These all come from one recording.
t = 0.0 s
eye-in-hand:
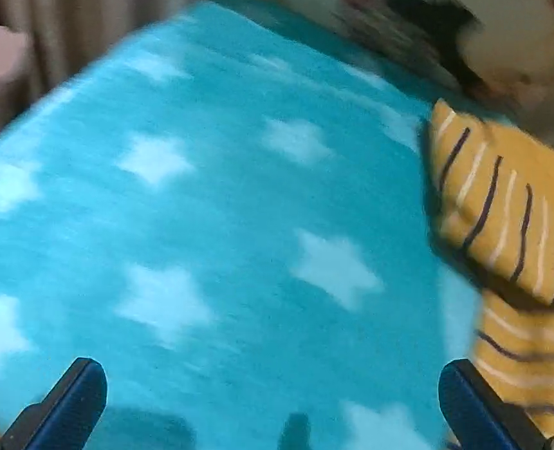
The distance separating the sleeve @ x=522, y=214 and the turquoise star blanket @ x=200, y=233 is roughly 26.3 cm.
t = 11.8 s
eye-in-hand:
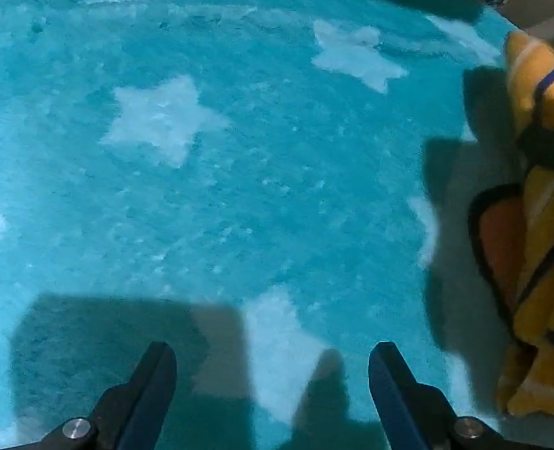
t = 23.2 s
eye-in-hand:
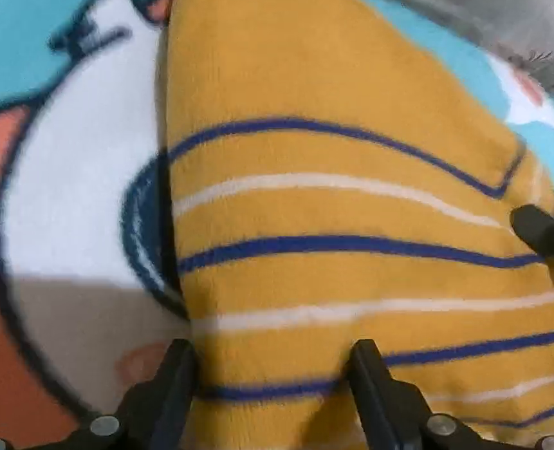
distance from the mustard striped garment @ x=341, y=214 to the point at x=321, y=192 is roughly 1.0 cm
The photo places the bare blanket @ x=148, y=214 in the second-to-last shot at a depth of 15.7 cm.
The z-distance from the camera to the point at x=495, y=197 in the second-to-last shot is 19.1 cm.
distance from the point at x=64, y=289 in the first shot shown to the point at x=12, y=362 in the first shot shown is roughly 5.7 cm
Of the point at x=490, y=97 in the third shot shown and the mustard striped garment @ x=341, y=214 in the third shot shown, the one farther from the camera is the point at x=490, y=97 in the third shot shown.
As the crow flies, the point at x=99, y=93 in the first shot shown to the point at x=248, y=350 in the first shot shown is 25.4 cm.
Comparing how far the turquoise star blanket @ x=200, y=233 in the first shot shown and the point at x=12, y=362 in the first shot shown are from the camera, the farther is the turquoise star blanket @ x=200, y=233 in the first shot shown.
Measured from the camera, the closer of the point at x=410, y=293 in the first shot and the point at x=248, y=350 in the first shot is the point at x=248, y=350 in the first shot.
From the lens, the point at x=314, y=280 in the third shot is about 12.0 cm away.
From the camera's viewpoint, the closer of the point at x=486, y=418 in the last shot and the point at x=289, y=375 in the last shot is the point at x=289, y=375 in the last shot.
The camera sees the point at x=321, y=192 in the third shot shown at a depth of 13.0 cm.
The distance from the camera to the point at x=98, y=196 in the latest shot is 15.0 cm.
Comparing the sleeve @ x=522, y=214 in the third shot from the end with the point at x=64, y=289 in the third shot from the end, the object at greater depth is the sleeve @ x=522, y=214 in the third shot from the end.
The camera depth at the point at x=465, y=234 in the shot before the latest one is 17.8 cm.
